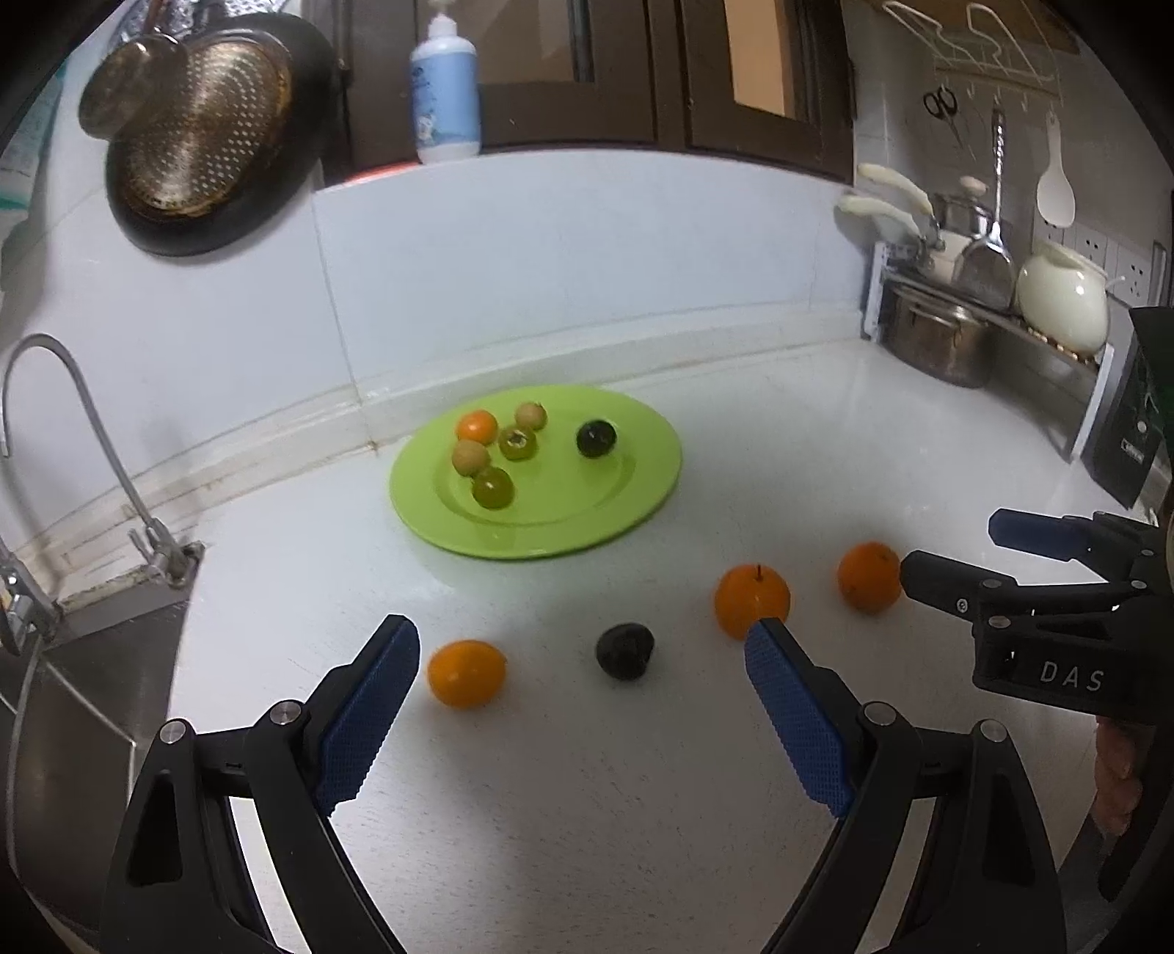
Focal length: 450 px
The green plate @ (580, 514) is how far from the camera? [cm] Its depth is about 29.5 centimetres.
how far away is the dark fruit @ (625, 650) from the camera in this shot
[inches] 7.7 inches or so.
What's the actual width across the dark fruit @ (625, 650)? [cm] That'd be about 2.6 centimetres.
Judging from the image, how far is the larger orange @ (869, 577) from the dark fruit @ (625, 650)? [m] I'd say 0.139 metres.
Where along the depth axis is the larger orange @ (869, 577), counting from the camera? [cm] Around 20.6 centimetres.
